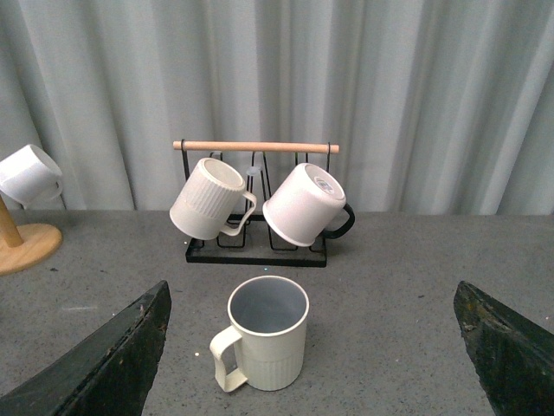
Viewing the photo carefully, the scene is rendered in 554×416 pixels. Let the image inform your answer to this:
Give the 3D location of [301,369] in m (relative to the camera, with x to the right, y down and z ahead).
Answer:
(0.028, 0.181, 0.395)

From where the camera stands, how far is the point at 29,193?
0.523 m

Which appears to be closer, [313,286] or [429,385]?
[429,385]

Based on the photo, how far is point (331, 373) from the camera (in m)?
0.389

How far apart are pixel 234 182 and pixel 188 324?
7.87 inches

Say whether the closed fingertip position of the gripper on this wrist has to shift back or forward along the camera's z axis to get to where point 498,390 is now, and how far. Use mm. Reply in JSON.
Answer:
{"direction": "back", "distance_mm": 19}

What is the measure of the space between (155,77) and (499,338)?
0.602 m

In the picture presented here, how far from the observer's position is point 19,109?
0.586 m

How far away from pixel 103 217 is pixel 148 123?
0.690ft

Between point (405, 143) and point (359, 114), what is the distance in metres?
0.103

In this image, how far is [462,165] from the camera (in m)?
0.661

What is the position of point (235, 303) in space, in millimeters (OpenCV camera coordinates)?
(-44, 97, 365)

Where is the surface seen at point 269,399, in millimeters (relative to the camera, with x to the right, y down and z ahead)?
(-8, 198, 362)

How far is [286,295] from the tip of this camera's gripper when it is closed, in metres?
0.300

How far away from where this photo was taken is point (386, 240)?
2.026ft

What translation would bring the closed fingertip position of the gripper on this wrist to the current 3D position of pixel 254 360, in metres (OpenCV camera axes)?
(-0.030, 0.126, 0.242)

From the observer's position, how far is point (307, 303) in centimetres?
35.6

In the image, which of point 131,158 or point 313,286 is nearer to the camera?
point 313,286

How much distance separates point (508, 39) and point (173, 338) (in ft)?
2.226

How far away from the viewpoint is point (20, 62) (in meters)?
0.566

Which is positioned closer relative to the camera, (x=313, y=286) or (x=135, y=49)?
(x=313, y=286)

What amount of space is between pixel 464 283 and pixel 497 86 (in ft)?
2.118

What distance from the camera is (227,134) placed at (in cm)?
64.3

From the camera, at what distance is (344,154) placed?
2.230ft

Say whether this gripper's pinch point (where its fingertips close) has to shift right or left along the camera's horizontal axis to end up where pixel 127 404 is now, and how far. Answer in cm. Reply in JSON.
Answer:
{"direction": "left", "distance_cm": 4.2}

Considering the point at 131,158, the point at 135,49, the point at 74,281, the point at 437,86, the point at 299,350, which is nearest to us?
the point at 299,350

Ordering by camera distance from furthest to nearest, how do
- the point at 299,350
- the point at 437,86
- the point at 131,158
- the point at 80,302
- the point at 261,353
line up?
the point at 131,158 → the point at 437,86 → the point at 80,302 → the point at 299,350 → the point at 261,353
